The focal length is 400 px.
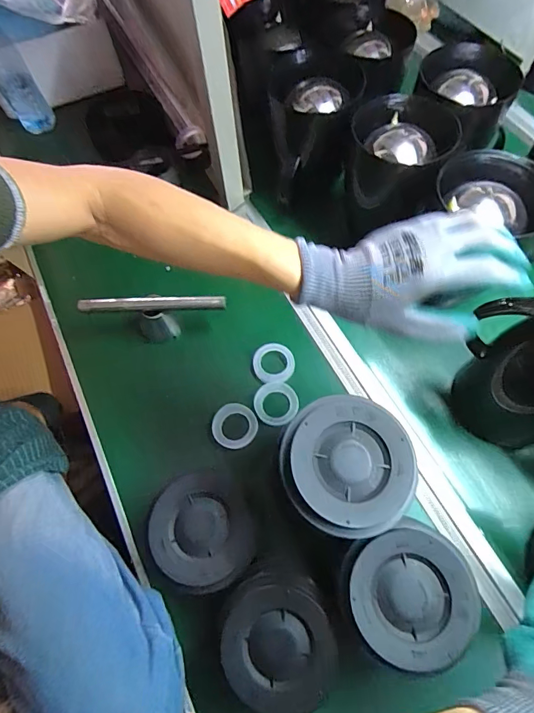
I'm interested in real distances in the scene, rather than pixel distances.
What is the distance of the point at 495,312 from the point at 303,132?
34.3 centimetres

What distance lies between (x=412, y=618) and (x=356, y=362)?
322 millimetres

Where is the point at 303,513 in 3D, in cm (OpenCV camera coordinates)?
(3.2, 13.6, 34.3)

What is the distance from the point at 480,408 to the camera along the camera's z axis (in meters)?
0.505

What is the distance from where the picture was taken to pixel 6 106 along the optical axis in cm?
75.9

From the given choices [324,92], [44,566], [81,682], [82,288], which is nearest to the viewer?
[81,682]

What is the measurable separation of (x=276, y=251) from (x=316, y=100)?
329mm

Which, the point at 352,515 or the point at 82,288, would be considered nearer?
the point at 352,515

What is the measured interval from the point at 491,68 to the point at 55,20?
65.6 centimetres

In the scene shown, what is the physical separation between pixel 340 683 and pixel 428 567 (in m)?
0.137

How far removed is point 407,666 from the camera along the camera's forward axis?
338mm

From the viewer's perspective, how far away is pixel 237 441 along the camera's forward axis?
515 mm

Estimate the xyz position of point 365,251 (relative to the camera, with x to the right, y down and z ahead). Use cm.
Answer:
(8.6, -9.2, 34.8)

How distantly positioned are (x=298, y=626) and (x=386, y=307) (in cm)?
31.4

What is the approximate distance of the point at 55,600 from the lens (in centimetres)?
37.1

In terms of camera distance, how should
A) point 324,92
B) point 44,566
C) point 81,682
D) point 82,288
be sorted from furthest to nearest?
point 82,288 > point 324,92 > point 44,566 > point 81,682

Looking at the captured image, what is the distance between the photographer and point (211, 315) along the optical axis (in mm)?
603

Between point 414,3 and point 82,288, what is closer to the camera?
point 82,288

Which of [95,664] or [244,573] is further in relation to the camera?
[244,573]

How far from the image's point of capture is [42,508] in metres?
0.437

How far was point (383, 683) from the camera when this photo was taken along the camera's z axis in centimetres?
36.7

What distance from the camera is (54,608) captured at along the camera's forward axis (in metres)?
0.365

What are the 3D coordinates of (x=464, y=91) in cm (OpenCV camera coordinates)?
(26.6, -35.8, 53.5)
